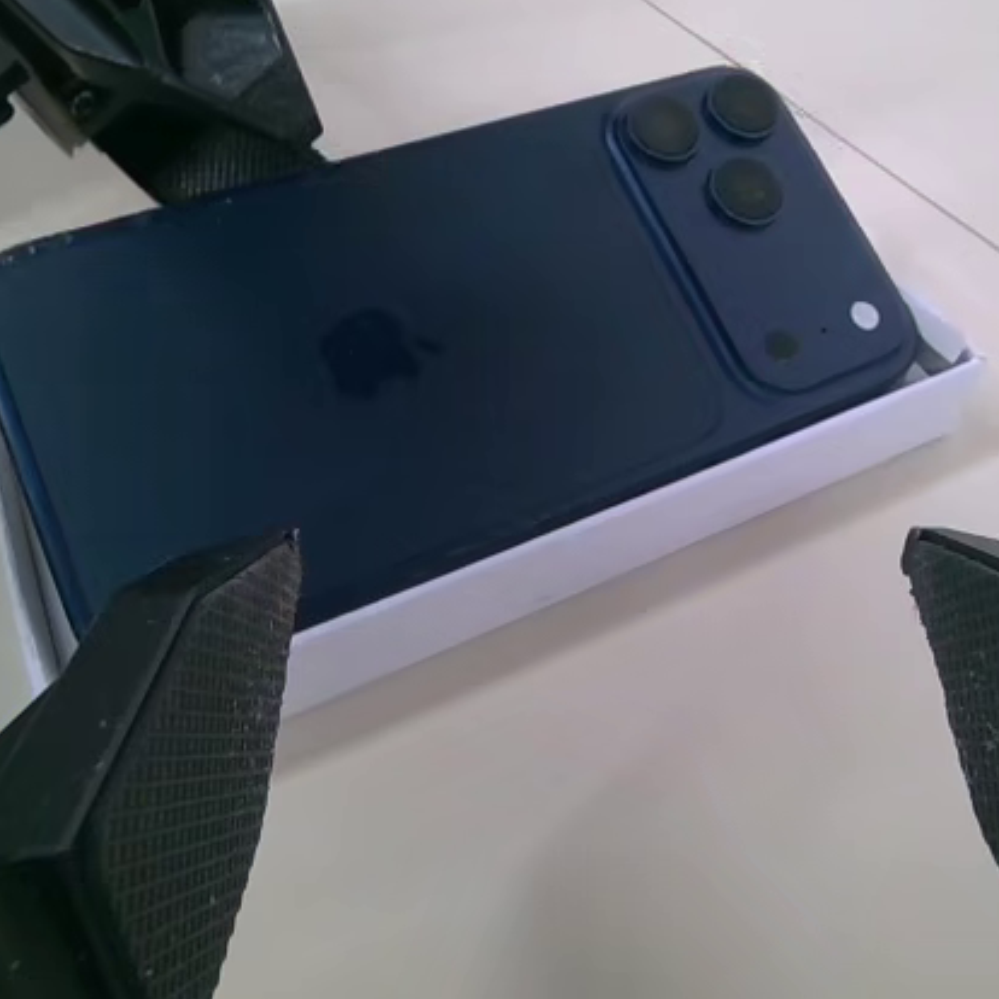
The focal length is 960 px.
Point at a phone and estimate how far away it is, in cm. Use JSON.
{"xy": [423, 353], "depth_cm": 15.8}
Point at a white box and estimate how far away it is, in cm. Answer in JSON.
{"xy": [418, 623], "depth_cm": 15.4}
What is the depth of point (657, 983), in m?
0.13
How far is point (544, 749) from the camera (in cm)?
15.4
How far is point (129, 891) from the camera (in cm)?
6.0
